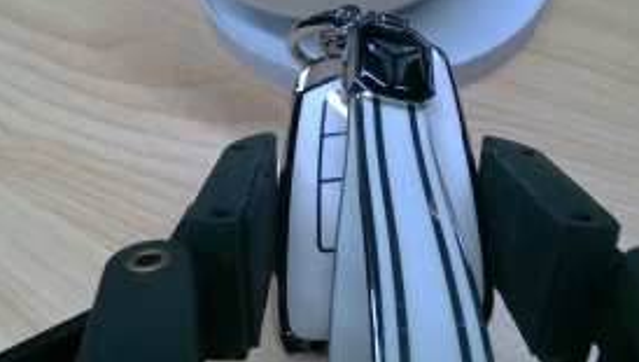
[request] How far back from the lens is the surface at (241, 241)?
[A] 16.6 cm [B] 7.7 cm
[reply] [B]
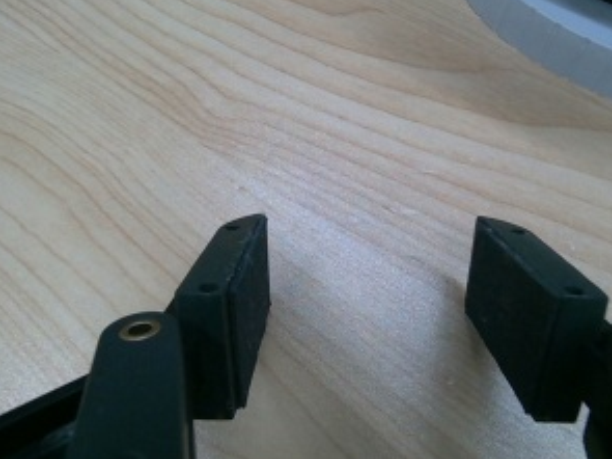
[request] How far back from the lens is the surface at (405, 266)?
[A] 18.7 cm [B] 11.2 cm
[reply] [B]
